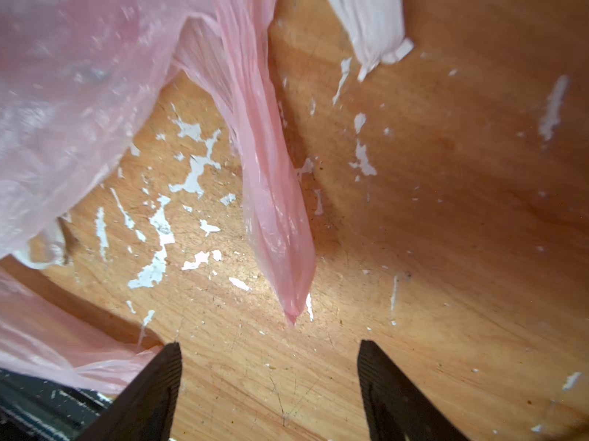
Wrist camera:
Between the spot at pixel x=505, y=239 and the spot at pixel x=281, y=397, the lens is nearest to the spot at pixel x=505, y=239.
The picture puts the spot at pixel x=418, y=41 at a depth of 13.4 cm.
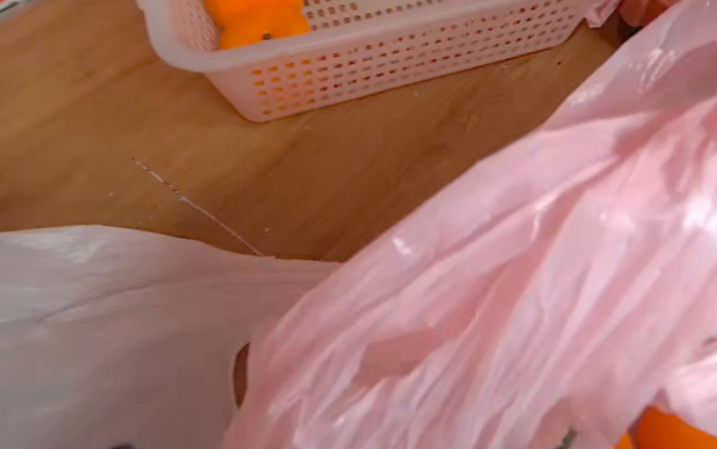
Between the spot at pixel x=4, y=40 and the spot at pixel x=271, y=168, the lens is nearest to the spot at pixel x=271, y=168.
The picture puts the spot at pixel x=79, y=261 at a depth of 33.5 cm.
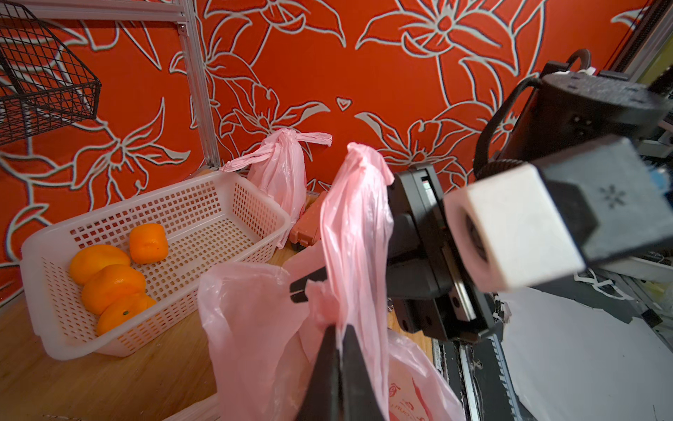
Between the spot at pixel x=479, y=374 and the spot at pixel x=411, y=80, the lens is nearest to the spot at pixel x=479, y=374.
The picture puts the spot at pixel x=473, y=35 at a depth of 51.5 cm.
